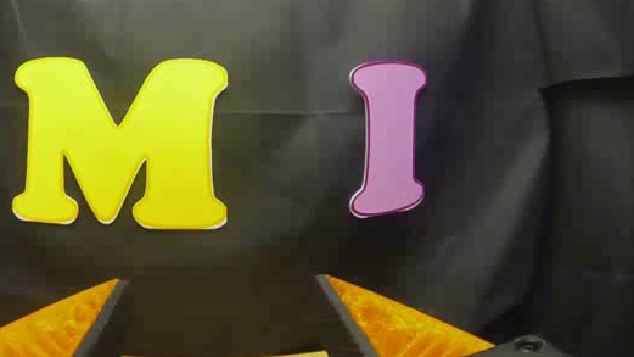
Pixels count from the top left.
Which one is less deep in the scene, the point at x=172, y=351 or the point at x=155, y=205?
The point at x=155, y=205.
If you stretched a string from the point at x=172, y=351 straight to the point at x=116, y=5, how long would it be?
71.4 centimetres.
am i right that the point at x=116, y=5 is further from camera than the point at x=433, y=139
No.
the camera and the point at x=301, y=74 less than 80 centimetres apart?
Yes.
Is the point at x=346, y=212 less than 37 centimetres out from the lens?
No.
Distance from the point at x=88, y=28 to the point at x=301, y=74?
36.0 centimetres.
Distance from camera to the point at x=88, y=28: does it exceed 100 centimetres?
No.
